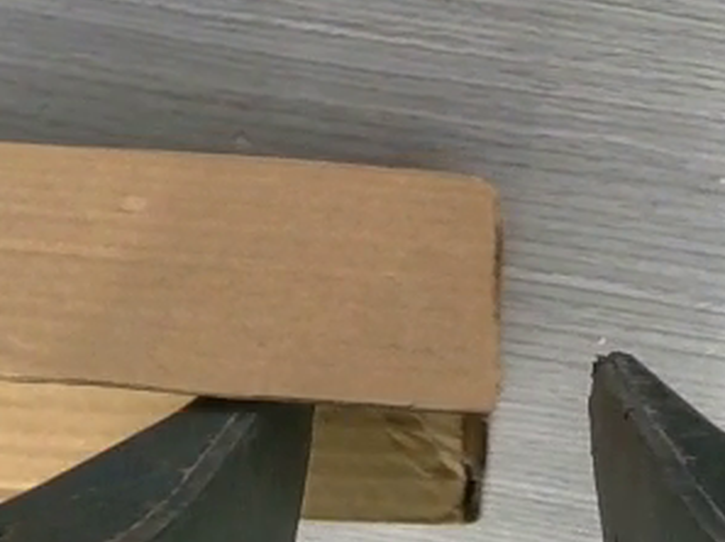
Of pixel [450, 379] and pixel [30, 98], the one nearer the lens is pixel [450, 379].
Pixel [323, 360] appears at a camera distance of 0.131 m.
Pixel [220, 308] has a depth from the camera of 0.135 m.
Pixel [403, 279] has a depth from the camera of 0.139 m.
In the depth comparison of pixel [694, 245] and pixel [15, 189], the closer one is pixel [15, 189].
